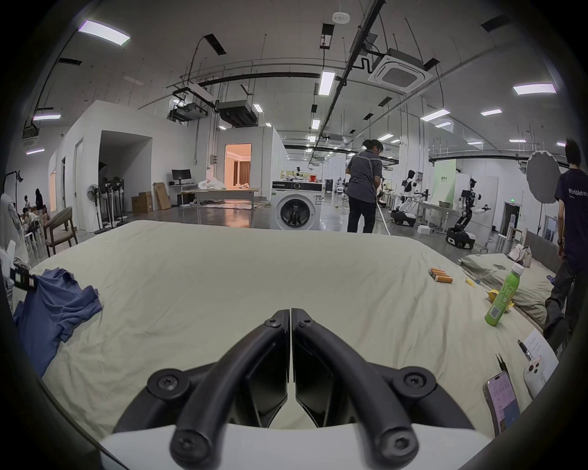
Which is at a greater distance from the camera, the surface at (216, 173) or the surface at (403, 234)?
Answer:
surface at (216, 173)
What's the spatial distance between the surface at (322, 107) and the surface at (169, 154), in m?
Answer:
7.22
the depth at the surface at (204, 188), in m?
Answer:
2.00
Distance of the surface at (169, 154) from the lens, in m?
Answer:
4.43
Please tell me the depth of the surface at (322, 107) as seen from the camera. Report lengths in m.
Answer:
7.12
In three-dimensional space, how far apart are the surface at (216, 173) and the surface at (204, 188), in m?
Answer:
5.19
